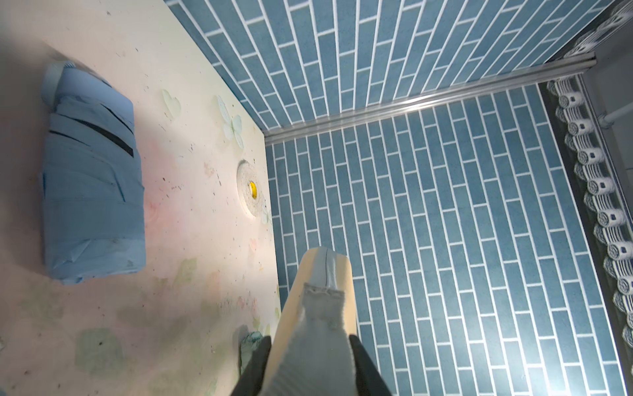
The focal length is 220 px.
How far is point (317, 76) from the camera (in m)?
0.551
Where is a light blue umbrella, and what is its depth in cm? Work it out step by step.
Pixel: (92, 178)
Edge pixels: (90, 72), (95, 277)
Span in the image = √((95 − 90)² + (277 − 72)²) = 205 px
Actual span ≈ 15.9 cm
Distance from the camera = focal length × actual span / span in the image = 220 × 15.9 / 205 = 17.1 cm
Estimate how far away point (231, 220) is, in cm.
42.8
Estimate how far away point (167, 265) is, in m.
0.265
